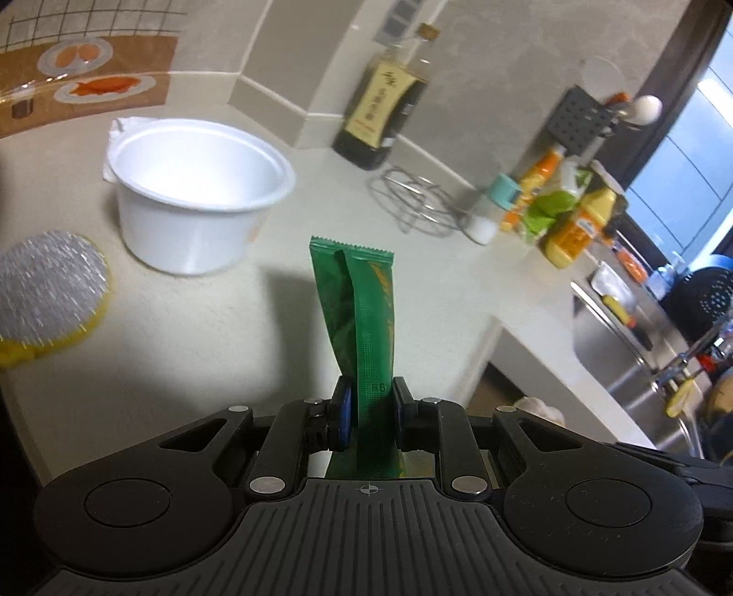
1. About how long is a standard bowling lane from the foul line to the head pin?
It's 60 feet, or about 18.3 metres, from the foul line to the head pin.
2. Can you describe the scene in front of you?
I'm looking at a kitchen with a pale counter running back towards a metal sink by a window. Various bottles, a wire rack and a round scouring pad are among the things around the counter, along with a white plastic tub. In the foreground, my black gripper is holding a slim green packet.
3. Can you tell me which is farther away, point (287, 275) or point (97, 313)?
point (287, 275)
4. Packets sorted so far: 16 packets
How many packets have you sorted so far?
16 packets.
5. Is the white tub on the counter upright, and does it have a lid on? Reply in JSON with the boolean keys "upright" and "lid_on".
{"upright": true, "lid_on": false}
